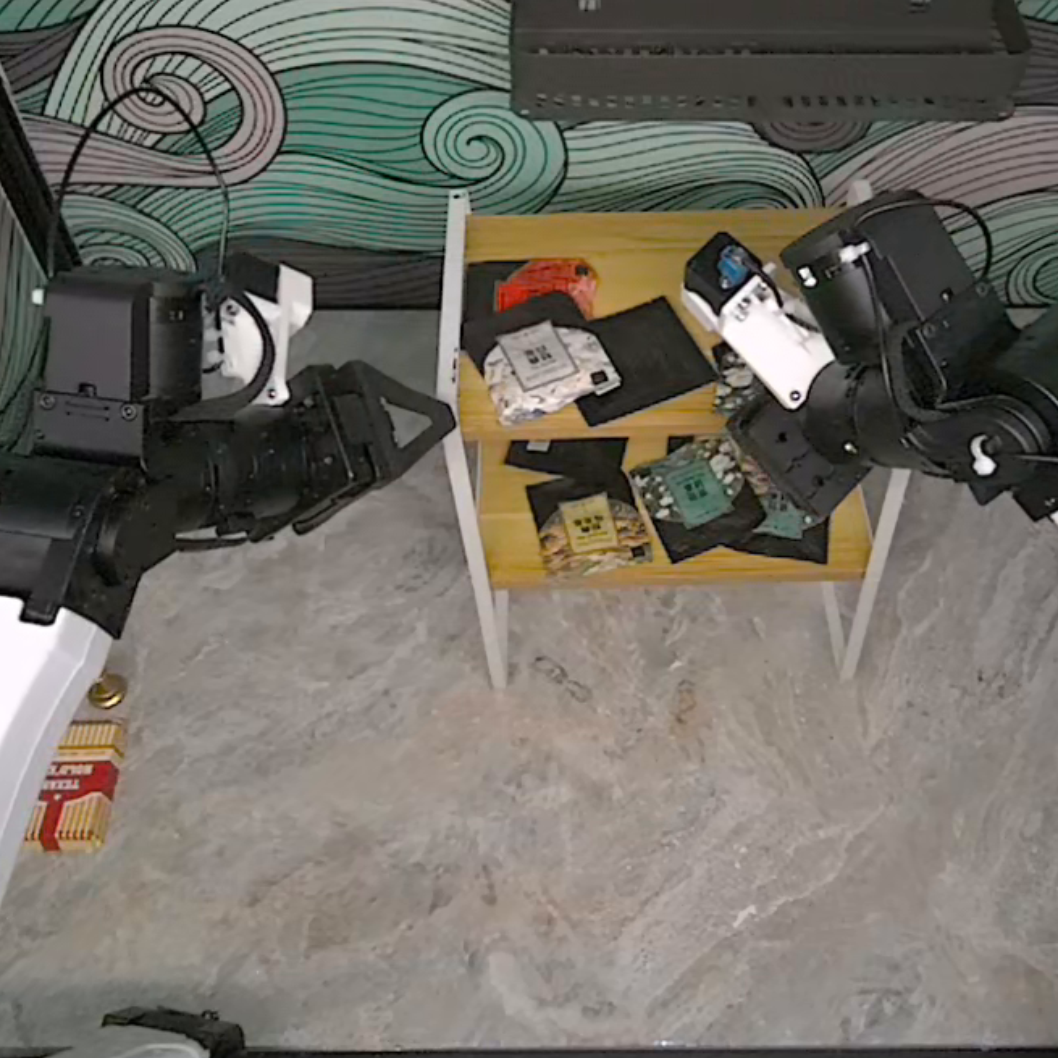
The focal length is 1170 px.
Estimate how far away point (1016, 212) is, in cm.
119.1
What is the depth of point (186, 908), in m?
0.85
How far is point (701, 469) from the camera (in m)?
0.89
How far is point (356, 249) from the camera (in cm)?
125.2
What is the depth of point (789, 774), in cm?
91.5
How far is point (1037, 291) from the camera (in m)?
1.28
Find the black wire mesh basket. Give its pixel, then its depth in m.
(604, 44), 0.971 m
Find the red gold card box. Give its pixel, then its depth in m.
(76, 779), 0.890 m
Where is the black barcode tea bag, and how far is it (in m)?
(582, 475), 0.901 m
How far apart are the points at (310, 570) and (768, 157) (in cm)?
58.4
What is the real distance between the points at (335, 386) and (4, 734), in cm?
22.9
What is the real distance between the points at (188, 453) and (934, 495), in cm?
74.6
